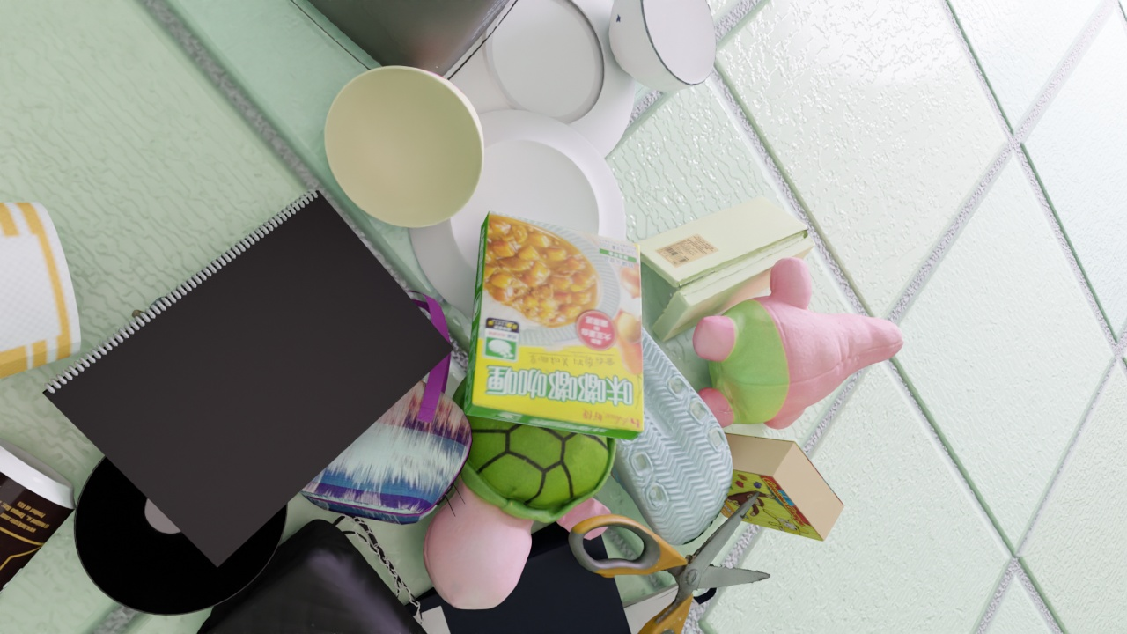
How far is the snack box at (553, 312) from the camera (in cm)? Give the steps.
Endpoints: (553, 226), (553, 429)
Real size ≈ 15.6 cm
Apparent size = 429 - 226 = 203 px
Focal length ≈ 810 px
Depth = focal length · real size / apparent size = 810 · 15.6 / 203 = 62.2 cm
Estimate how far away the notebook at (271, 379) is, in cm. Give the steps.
Endpoints: (131, 483), (378, 257)
Real size ≈ 21.9 cm
Apparent size = √((378 - 131)² + (483 - 257)²) = 335 px
Depth = focal length · real size / apparent size = 810 · 21.9 / 335 = 53.0 cm
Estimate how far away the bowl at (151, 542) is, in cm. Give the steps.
Endpoints: (75, 507), (270, 558)
Real size ≈ 13.4 cm
Apparent size = √((270 - 75)² + (558 - 507)²) = 202 px
Depth = focal length · real size / apparent size = 810 · 13.4 / 202 = 53.7 cm
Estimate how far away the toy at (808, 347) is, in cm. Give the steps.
Endpoints: (723, 427), (884, 319)
Real size ≈ 19.0 cm
Apparent size = √((884 - 723)² + (427 - 319)²) = 194 px
Depth = focal length · real size / apparent size = 810 · 19.0 / 194 = 79.3 cm
